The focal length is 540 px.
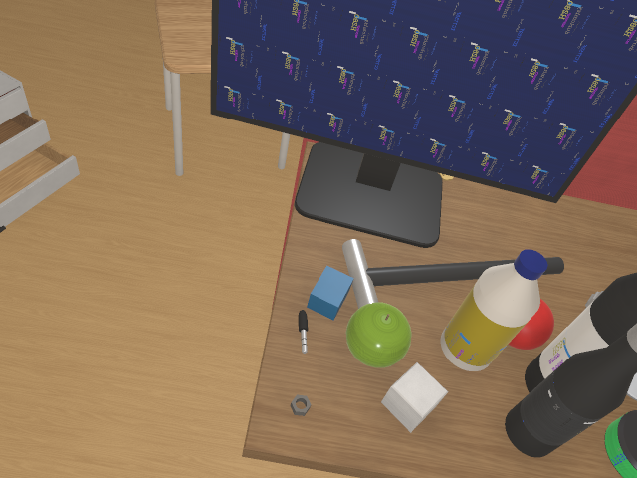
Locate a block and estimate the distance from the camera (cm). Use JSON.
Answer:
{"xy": [413, 396], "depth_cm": 58.1}

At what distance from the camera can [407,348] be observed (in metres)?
0.62

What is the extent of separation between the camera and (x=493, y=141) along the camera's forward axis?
0.72m

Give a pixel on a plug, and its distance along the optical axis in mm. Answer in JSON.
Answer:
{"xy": [303, 329], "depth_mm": 655}

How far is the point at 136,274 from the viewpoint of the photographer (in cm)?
165.8

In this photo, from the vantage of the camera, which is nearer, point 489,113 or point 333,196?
point 489,113

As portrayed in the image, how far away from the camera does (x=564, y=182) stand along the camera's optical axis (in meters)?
0.75

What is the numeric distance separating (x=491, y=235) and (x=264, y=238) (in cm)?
110.3

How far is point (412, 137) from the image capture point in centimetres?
73.9

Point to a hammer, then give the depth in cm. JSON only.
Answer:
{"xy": [416, 272], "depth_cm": 72.0}

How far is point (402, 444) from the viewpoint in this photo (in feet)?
1.95

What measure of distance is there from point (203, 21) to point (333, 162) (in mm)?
1172

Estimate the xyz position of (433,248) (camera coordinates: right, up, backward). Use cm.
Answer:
(16.8, -1.4, -78.6)

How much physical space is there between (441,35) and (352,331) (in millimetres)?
357

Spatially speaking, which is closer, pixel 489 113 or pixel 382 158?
pixel 489 113

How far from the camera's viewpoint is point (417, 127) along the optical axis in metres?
0.73

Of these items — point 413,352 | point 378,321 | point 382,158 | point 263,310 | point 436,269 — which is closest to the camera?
point 378,321

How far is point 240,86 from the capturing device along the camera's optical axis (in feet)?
2.40

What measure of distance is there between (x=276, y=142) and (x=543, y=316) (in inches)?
64.19

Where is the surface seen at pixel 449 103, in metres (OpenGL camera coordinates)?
(0.168, 0.174, -0.689)
